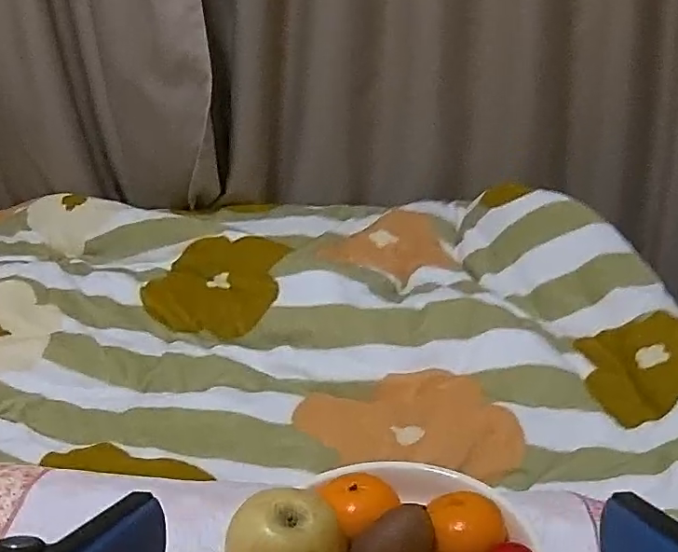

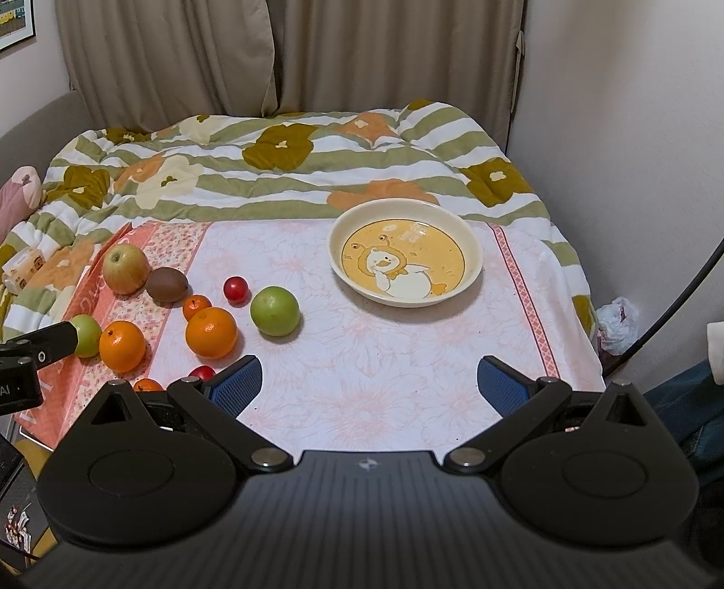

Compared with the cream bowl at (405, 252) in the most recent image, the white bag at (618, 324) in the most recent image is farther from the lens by 22 centimetres.
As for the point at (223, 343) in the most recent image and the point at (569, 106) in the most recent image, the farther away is the point at (569, 106) in the most recent image.
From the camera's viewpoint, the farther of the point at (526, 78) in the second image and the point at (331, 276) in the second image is the point at (526, 78) in the second image.
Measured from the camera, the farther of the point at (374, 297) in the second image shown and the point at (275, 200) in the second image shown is the point at (275, 200) in the second image shown.
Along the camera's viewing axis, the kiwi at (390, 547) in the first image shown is 39 centimetres out.
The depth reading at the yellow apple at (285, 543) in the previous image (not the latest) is 37 centimetres.
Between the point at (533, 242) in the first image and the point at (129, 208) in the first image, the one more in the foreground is the point at (533, 242) in the first image.
